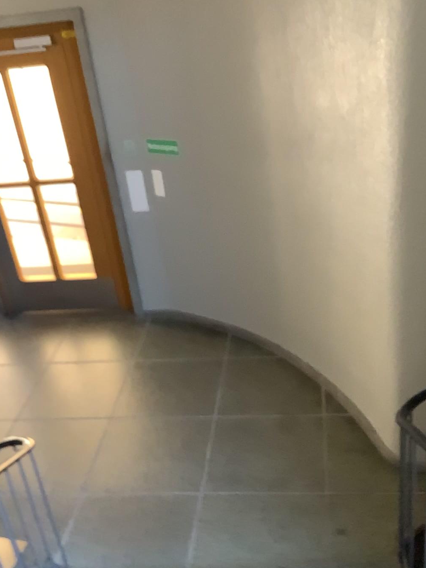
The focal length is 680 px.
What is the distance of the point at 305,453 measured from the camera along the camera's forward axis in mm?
4165

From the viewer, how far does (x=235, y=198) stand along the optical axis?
478 cm

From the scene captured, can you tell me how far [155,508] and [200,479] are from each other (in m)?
0.33

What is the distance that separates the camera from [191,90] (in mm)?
4643

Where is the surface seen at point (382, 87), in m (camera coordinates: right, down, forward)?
(0.77, -0.90, 3.13)

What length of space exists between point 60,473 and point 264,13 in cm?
300

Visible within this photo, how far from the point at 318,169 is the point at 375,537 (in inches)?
79.7

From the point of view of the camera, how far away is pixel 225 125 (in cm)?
455

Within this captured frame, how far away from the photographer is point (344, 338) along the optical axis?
4.25 m

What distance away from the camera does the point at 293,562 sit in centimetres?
336

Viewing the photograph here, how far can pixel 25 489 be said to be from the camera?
13.3ft

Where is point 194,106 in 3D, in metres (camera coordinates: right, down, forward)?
(-0.13, -1.22, 4.70)

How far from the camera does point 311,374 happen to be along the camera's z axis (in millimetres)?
4827

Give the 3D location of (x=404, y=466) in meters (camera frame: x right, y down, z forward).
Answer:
(0.78, 0.74, 2.75)

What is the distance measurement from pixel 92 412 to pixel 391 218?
2.55 meters

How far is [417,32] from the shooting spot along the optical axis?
285 centimetres

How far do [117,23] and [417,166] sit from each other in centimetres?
272
